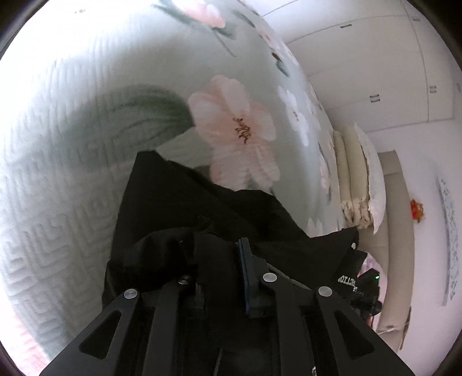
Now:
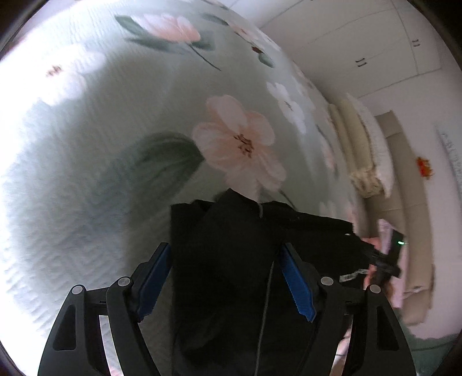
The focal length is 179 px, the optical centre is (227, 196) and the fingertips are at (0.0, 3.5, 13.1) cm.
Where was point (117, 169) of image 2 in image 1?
[98, 105]
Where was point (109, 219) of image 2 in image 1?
[69, 152]
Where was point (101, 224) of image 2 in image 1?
[58, 154]
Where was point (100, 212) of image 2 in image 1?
[62, 141]
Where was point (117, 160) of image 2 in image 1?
[101, 96]
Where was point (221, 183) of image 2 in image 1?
[206, 157]
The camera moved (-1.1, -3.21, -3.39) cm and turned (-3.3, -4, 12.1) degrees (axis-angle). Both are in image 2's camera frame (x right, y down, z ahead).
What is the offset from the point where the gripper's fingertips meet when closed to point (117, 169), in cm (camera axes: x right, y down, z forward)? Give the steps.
Same point in image 1: (98, 105)
Lens distortion: too large to triangulate
Depth by eye ≈ 13.9 cm
Right of the camera ≈ -9.9 cm
Down from the camera ≈ -2.4 cm
Offset = (right, down, depth) − fingertips = (-9.9, -2.4, 13.9) − (0.0, 3.5, 13.1) = (-9.9, -5.9, 0.8) cm
Would closing now pinch that exact spot? no
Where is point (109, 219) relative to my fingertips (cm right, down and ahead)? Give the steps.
Same point in image 1: (69, 152)
Lens distortion: too large to triangulate
Depth by eye ≈ 12.7 cm
Right of the camera ≈ -10.0 cm
Down from the camera ≈ 1.9 cm
Offset = (right, down, depth) − fingertips = (-10.0, 1.9, 12.7) − (0.0, 3.5, 13.1) = (-10.0, -1.6, -0.4) cm
Would closing now pinch that exact spot? no
